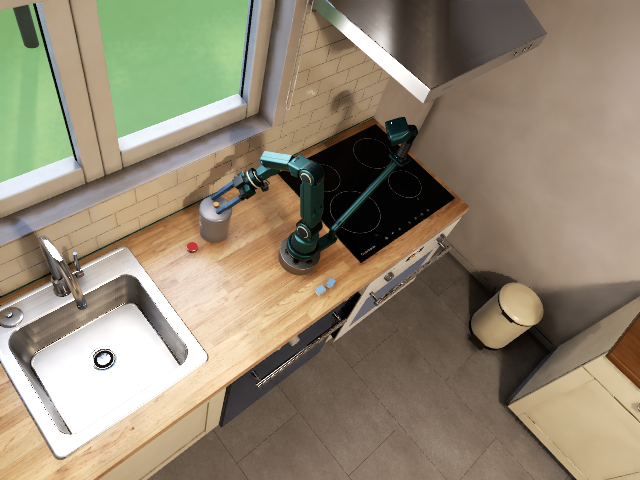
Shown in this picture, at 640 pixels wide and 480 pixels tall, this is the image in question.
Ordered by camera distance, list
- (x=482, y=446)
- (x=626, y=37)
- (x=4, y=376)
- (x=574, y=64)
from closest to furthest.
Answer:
(x=4, y=376) → (x=626, y=37) → (x=574, y=64) → (x=482, y=446)

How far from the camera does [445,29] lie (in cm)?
132.5

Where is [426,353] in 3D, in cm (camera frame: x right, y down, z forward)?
(58.8, 62.6, 275.0)

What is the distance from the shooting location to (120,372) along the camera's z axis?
1634mm

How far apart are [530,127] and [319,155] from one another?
1053mm

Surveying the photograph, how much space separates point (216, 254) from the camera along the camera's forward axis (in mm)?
1760

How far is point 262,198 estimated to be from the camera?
6.371 ft

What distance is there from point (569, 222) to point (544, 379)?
776 millimetres

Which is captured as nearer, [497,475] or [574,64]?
[574,64]

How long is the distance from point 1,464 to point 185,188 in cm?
95.2

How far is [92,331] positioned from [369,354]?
1461 mm

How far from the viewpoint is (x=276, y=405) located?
241.8cm

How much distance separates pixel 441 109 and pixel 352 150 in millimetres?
810

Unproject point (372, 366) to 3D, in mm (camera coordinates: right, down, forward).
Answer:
(278, 670, 2638)

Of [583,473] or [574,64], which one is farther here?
[583,473]

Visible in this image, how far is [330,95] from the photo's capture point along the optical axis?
1939 mm

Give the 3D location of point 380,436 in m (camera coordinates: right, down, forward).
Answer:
(0.297, 0.964, 2.444)

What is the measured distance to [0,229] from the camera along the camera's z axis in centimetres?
137.9

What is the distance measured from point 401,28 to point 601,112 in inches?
49.20

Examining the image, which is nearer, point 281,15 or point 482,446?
point 281,15

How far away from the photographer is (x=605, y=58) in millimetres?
2001

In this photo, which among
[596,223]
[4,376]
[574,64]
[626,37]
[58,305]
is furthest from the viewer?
[596,223]

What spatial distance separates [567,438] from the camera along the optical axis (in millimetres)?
2355
